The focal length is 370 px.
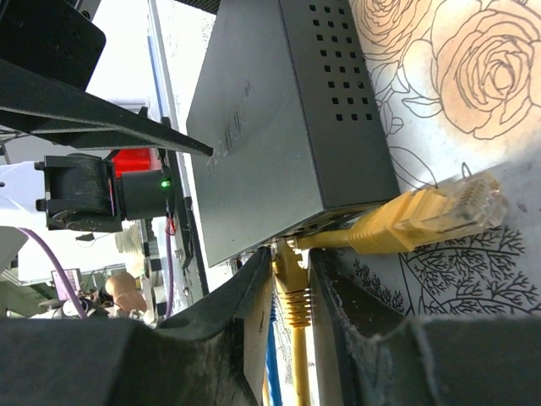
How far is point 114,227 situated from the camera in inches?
17.85

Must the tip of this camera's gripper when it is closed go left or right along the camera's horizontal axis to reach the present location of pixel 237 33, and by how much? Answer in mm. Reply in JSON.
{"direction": "left", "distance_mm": 21}

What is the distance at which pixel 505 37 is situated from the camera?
0.225 ft

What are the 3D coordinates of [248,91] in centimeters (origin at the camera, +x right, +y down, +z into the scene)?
(-0.8, -4.0, 13.3)

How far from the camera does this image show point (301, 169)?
101 millimetres

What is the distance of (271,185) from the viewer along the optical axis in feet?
0.403

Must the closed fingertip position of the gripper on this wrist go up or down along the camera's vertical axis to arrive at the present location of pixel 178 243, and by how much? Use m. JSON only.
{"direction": "down", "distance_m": 0.032}

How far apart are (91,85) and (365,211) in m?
0.746

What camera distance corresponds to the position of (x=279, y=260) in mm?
141

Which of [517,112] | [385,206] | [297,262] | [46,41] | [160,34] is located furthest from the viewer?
[160,34]

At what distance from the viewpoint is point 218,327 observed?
0.067 meters

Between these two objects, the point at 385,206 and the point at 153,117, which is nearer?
the point at 385,206

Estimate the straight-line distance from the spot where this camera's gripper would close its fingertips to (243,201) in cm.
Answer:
2.9

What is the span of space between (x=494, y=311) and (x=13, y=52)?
198 mm

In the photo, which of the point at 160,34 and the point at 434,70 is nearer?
the point at 434,70

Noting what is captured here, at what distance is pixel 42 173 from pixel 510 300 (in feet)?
1.475

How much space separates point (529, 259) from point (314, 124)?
2.29 inches

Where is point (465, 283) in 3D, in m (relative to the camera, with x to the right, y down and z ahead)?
(0.046, 0.019, 0.084)

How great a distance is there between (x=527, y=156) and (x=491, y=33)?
2.6cm

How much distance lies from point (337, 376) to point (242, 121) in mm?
107

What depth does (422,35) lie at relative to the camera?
0.288 feet

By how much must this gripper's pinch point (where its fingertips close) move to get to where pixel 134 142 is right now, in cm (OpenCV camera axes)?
(-7.3, -4.9, 3.0)

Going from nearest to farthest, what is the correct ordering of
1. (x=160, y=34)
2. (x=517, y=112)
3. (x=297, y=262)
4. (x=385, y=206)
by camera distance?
1. (x=517, y=112)
2. (x=385, y=206)
3. (x=297, y=262)
4. (x=160, y=34)

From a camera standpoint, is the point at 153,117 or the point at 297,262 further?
the point at 153,117

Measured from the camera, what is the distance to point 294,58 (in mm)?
100

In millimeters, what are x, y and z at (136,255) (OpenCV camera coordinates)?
(-799, 317, 2235)

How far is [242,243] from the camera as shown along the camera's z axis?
162 millimetres
